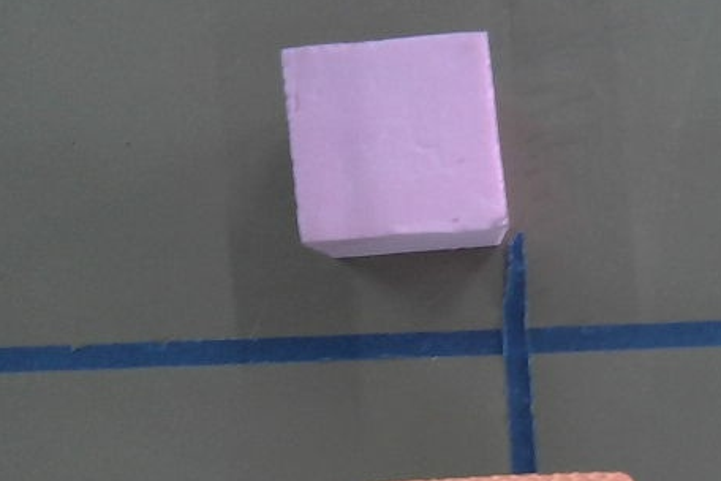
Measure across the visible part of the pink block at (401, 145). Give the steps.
True size: about 6.2 cm
Edge pixels: (293, 156), (497, 136)
Apparent size = sqrt((497 - 293)^2 + (156 - 136)^2) = 205 px
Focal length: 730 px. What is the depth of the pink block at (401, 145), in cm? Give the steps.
Depth = focal length * true size / apparent size = 730 * 6.2 / 205 = 22.1 cm
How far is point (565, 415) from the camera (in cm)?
27.6
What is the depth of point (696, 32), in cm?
28.0
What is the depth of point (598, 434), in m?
0.275
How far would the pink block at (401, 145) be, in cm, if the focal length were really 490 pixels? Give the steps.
Depth = focal length * true size / apparent size = 490 * 6.2 / 205 = 14.8 cm
